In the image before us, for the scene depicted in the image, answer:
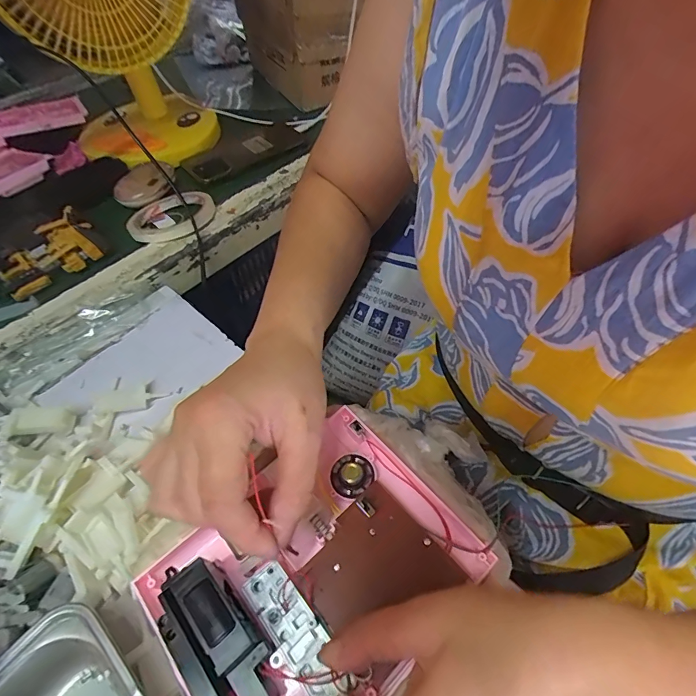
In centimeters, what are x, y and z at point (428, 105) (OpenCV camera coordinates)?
(4.5, -13.4, 22.8)

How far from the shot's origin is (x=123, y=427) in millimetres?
335

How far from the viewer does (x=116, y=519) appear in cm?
27.6

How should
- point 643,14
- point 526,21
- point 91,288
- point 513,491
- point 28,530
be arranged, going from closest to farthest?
point 643,14, point 526,21, point 28,530, point 513,491, point 91,288

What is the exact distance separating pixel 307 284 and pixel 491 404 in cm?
16.2

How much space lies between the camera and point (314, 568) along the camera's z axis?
23.6cm

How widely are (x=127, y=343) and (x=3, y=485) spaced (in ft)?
0.501

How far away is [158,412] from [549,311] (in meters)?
0.303

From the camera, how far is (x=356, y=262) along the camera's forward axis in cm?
38.4

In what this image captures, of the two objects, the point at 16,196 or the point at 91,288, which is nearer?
the point at 91,288

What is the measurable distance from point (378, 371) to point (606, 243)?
751 millimetres

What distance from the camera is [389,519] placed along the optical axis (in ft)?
0.816

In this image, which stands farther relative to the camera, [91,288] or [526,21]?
[91,288]

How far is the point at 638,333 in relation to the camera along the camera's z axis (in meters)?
0.173

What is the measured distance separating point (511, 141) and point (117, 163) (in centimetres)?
54.4

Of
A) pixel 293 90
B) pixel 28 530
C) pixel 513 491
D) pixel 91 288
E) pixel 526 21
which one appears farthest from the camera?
pixel 293 90

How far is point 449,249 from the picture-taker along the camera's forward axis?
23.4cm

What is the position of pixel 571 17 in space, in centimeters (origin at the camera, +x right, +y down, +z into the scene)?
(8.5, -12.6, 15.7)

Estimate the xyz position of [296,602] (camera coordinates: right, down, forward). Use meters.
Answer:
(-0.028, 0.139, 0.225)

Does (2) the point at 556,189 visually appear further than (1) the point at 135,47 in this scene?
No

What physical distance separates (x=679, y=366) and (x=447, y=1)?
0.197 m

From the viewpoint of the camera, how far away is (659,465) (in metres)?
0.198

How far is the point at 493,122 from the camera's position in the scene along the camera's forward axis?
0.194 metres
